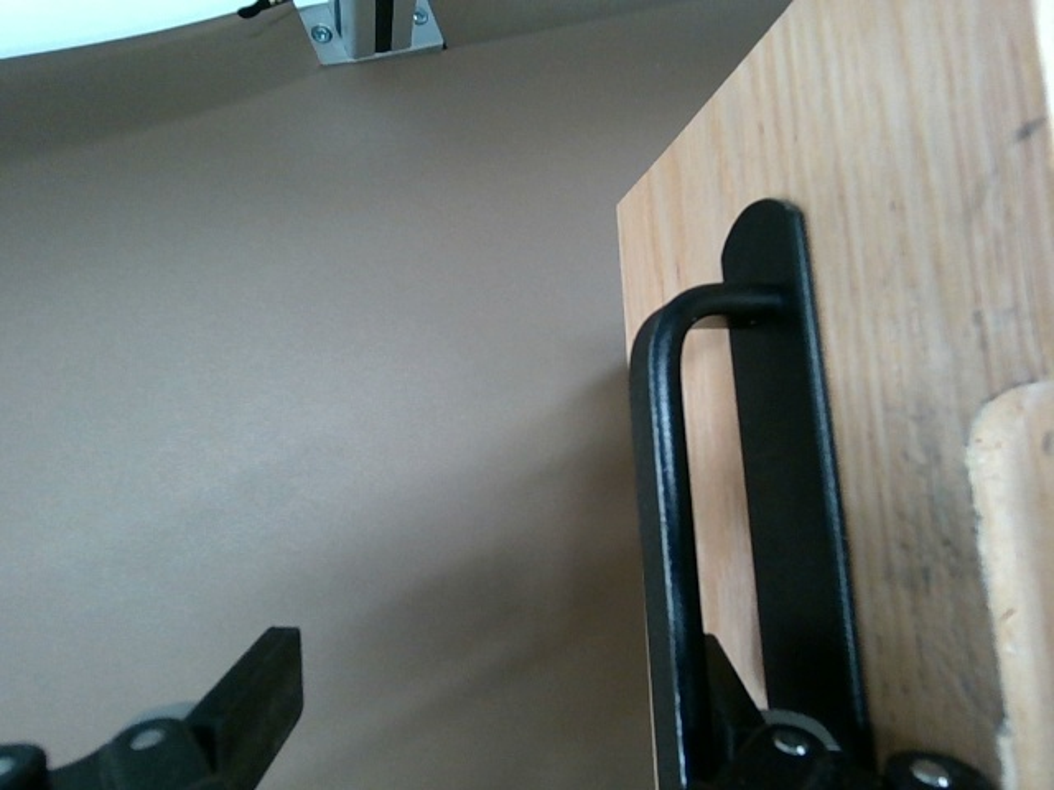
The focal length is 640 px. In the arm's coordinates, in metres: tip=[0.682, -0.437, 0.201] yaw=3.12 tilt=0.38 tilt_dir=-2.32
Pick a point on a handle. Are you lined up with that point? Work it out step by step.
Handle: pixel (666, 543)
Spot straight below the gripper: (417, 538)
Gap right in the picture ≈ 0.025 m
Gap up in the picture ≈ 0.020 m
Picture right, in the arm's axes = (cos(yaw), sin(yaw)) = (cos(3.12), sin(3.12)) = (-1.000, 0.022)
Picture up, in the arm's axes = (-sin(yaw), cos(yaw)) = (-0.022, -1.000)
Move = gap right × picture right + gap up × picture up = 0.025 × (-1.000, 0.022) + 0.020 × (-0.022, -1.000) = (-0.025, -0.019) m
Goal = tip + move = (0.682, -0.437) + (-0.025, -0.019) = (0.657, -0.456) m
Length of the move = √((-0.025)² + (-0.019)²) = 0.031 m
Lined up (within 0.02 m)? 0.031 ≥ 0.02, so no
